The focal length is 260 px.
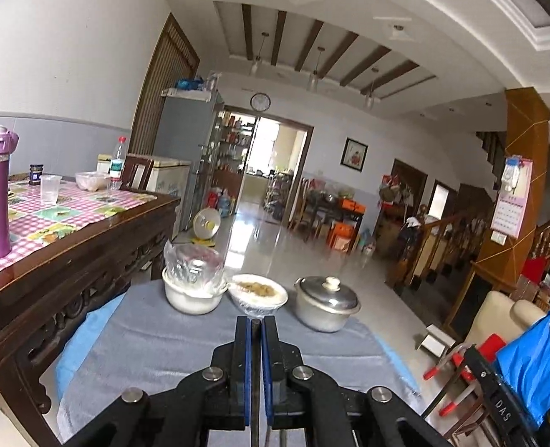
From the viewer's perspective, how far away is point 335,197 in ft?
14.62

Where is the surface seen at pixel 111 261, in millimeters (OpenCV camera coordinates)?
(-418, 87, 557)

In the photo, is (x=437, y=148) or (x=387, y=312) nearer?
(x=387, y=312)

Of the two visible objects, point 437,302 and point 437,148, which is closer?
point 437,302

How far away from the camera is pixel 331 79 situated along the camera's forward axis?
12.550ft

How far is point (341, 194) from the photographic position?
4.89m

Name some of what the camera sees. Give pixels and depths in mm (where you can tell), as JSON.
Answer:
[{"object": "grey cloth", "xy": [152, 347], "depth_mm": 456}, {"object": "chopstick", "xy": [254, 392]}]

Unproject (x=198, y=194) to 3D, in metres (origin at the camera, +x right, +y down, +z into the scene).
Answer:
(-1.029, -0.414, 3.387)

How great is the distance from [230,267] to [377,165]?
12.934 feet

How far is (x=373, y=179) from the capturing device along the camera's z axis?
5.03 meters

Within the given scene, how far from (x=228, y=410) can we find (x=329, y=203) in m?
4.53

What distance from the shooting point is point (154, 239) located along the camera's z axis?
2.904 feet

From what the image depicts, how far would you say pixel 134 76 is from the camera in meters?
1.91

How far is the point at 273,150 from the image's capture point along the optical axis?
5019 millimetres

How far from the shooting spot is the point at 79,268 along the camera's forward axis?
405 mm

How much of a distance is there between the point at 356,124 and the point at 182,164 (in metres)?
3.80

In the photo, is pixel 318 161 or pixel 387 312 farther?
pixel 318 161

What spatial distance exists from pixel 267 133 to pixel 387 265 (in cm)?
340.1
